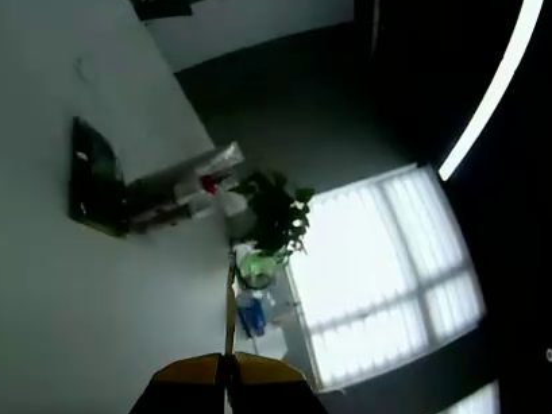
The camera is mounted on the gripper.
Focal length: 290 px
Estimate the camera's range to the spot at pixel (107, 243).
About 30.1 cm

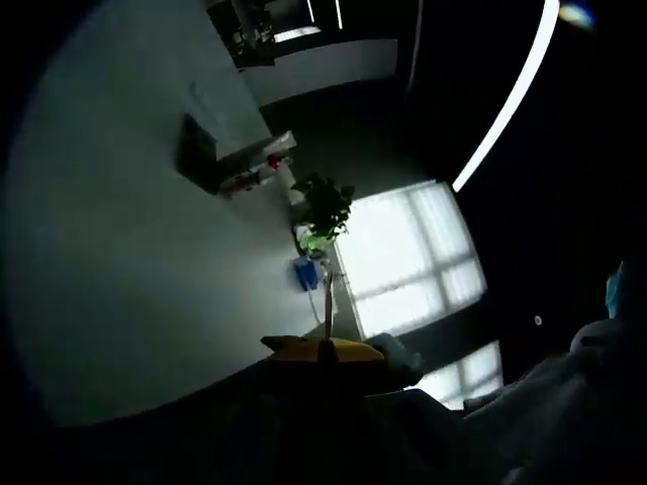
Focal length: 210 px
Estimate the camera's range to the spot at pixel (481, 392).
About 182.8 cm

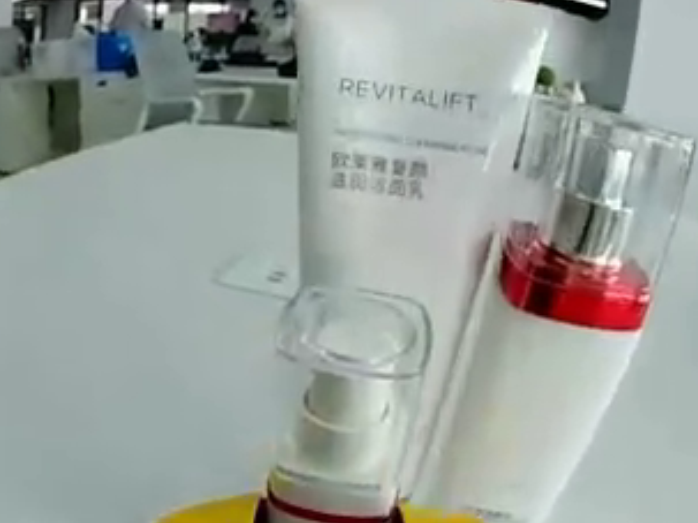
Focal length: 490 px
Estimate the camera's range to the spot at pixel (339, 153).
About 10.9 cm

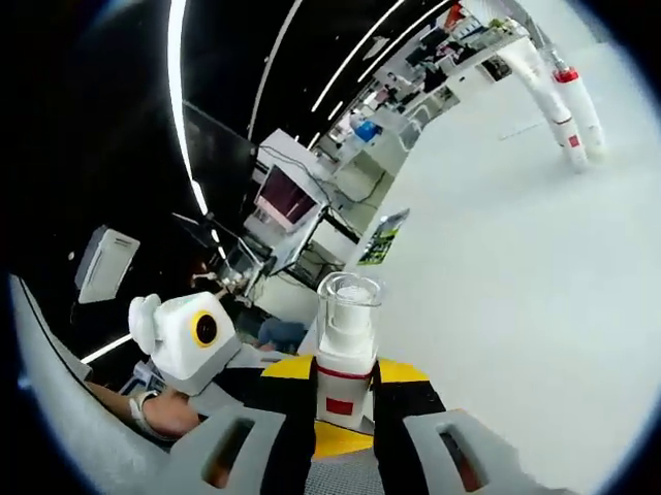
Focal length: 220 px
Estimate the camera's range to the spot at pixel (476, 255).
About 25.9 cm

